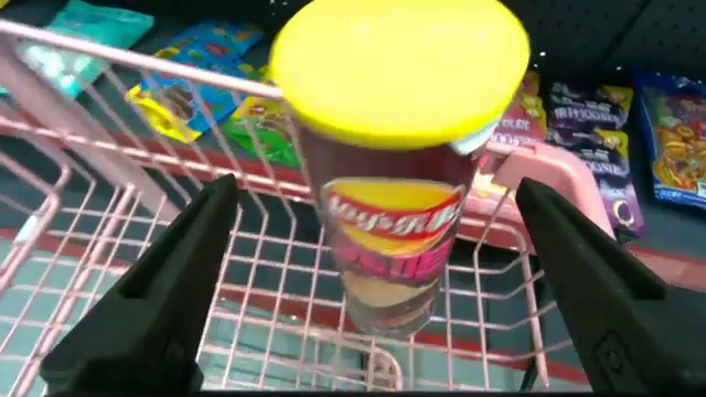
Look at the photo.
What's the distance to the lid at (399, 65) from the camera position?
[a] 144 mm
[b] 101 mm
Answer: b
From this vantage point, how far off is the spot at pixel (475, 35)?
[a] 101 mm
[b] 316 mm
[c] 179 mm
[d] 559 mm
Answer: a
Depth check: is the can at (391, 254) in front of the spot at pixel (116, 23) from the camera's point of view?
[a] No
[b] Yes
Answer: b
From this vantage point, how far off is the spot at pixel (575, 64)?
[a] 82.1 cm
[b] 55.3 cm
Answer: b
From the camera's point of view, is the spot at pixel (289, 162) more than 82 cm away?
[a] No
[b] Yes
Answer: a
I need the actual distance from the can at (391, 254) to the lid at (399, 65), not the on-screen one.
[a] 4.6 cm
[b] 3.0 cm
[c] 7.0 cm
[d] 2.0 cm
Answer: c
